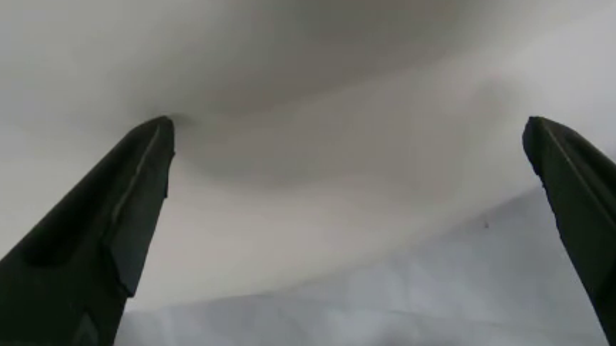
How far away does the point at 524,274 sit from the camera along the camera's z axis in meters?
0.634

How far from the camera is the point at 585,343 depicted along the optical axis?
586 millimetres

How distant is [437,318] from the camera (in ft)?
2.237

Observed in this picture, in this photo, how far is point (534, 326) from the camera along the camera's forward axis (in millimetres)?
617

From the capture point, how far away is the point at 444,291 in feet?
2.243

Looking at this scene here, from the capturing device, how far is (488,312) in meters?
0.648

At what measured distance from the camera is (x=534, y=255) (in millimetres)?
631

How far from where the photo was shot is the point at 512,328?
2.065 ft

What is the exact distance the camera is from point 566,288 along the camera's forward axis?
607mm
